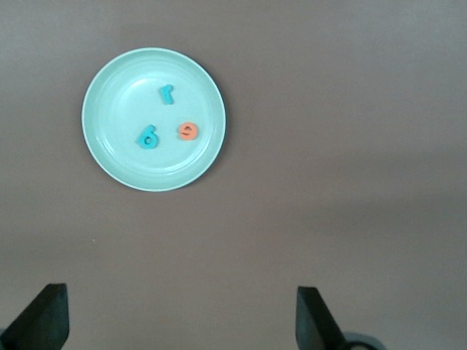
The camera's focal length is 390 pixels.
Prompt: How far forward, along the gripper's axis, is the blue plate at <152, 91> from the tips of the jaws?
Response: 399 millimetres

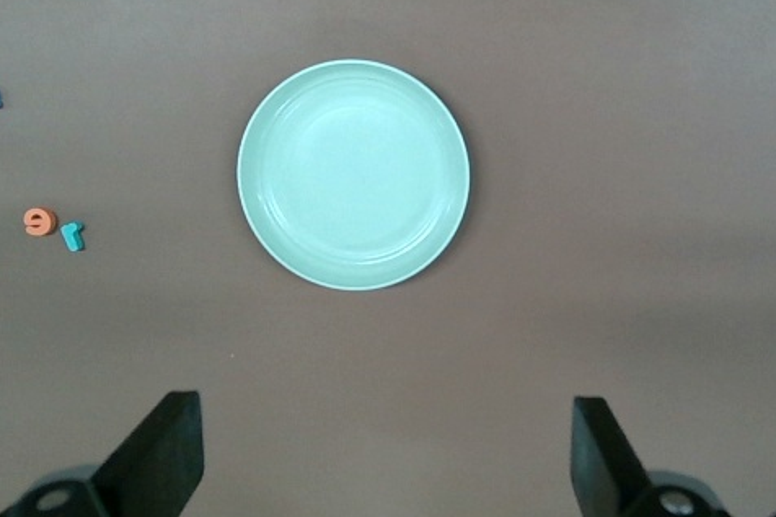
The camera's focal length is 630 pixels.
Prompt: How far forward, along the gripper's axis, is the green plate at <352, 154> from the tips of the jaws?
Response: 398 millimetres

